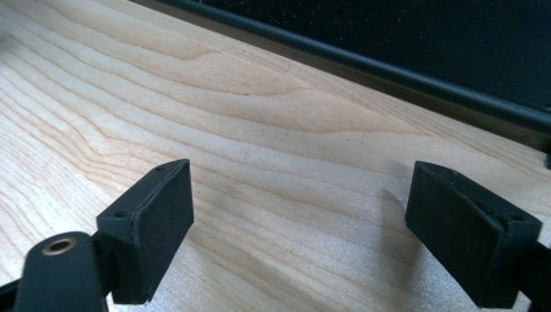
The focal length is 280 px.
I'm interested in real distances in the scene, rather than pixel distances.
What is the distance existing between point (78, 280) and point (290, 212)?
0.322ft

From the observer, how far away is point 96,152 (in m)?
0.160

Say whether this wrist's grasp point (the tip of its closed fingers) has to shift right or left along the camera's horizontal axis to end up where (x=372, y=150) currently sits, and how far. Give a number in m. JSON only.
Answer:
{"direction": "right", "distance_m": 0.042}

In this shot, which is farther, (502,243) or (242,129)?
(242,129)

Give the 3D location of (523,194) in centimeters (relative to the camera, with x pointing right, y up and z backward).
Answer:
(11.7, -1.8, -13.2)

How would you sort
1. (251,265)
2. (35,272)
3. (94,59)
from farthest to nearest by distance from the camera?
(94,59), (251,265), (35,272)

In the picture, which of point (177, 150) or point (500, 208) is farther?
point (177, 150)

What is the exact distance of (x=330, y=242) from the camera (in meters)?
0.132

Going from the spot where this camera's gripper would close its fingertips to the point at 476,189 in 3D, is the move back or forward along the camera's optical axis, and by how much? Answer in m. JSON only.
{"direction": "back", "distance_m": 0.035}

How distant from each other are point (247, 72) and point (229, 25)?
0.036 metres

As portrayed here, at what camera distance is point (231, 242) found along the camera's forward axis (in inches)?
5.36

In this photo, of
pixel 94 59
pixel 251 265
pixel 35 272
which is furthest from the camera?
pixel 94 59

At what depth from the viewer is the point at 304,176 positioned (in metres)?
0.146

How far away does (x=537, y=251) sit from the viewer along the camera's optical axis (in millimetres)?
64

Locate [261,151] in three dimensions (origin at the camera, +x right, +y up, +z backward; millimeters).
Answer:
(-7, 2, -152)

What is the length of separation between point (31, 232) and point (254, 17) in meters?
0.172

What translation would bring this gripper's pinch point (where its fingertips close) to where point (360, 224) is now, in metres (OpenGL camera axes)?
(0.032, -0.026, -0.021)

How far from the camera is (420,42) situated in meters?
0.155

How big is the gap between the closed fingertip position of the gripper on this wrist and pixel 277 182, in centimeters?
3.5

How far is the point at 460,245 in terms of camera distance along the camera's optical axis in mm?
75

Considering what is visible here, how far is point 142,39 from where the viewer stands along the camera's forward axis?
19.0 centimetres

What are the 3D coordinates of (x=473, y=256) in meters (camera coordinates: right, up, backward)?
(0.050, -0.025, -0.070)

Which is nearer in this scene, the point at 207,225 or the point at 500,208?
the point at 500,208

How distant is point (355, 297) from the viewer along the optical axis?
0.122 meters

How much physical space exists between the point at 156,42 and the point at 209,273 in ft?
0.492

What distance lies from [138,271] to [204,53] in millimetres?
146
